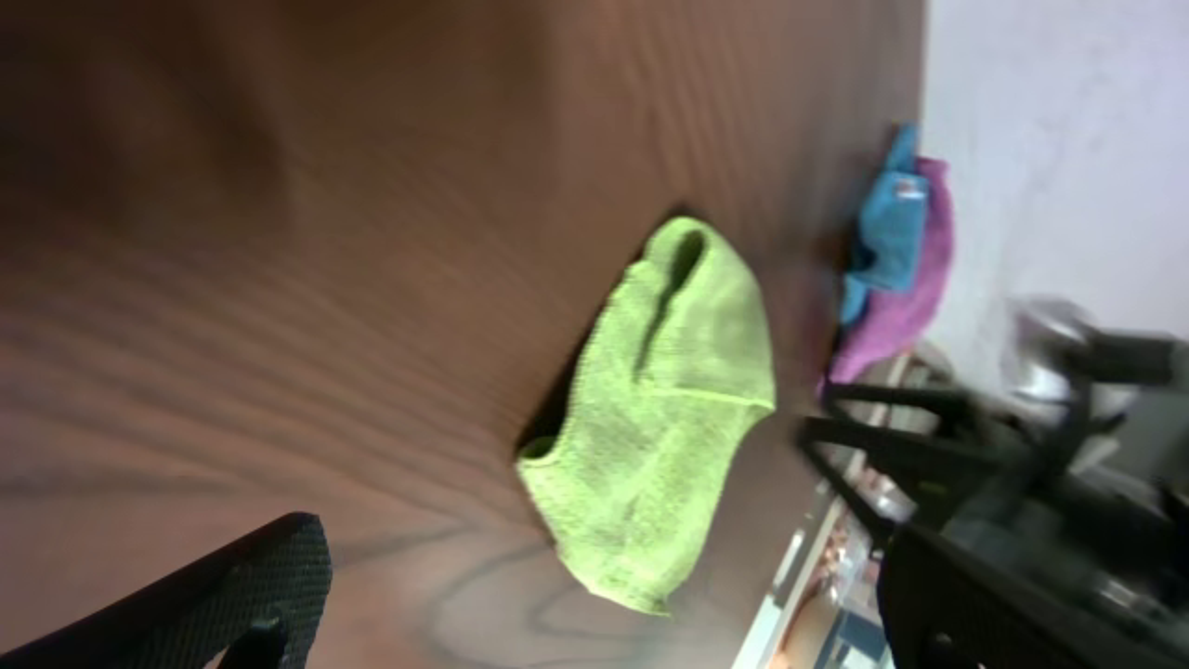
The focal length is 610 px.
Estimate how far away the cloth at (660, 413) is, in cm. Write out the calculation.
True span ~ 19.8 cm
Edge pixels: (572, 572), (744, 266)
Span in pixels = sqrt((744 - 572)**2 + (572 - 266)**2) = 351 px
Distance = focal length * true span / span in pixels = 610 * 19.8 / 351 = 34.4 cm
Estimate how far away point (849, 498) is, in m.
0.273
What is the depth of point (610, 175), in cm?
25.1
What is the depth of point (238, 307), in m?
0.150
